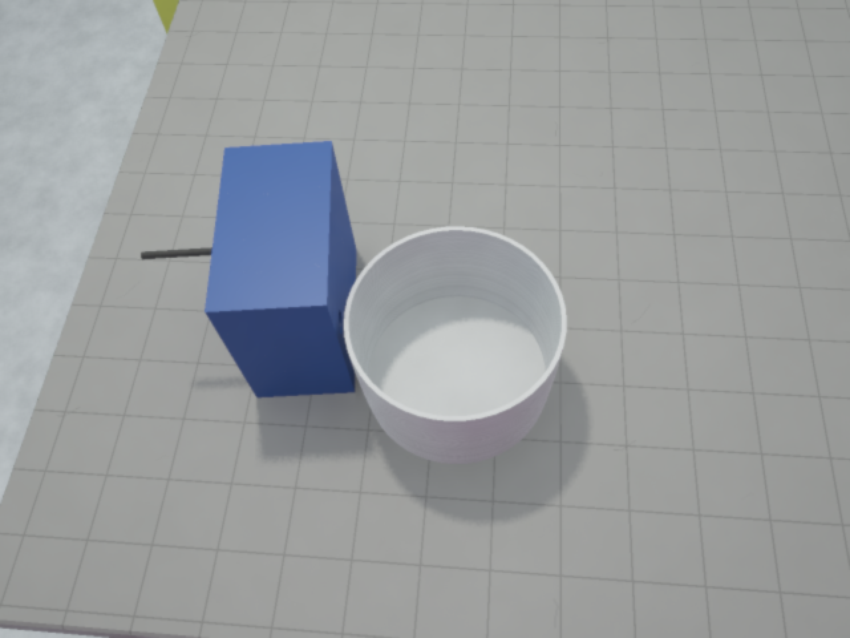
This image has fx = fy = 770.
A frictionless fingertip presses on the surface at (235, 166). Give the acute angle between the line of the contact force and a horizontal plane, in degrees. Around 90 degrees
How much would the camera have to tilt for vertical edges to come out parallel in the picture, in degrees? Around 60 degrees
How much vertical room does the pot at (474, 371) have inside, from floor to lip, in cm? Around 7.2 centimeters
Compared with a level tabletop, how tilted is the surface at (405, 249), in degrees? Around 88 degrees
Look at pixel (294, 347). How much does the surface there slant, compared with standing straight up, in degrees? Around 0 degrees
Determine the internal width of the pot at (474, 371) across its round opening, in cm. Around 11.8 centimeters
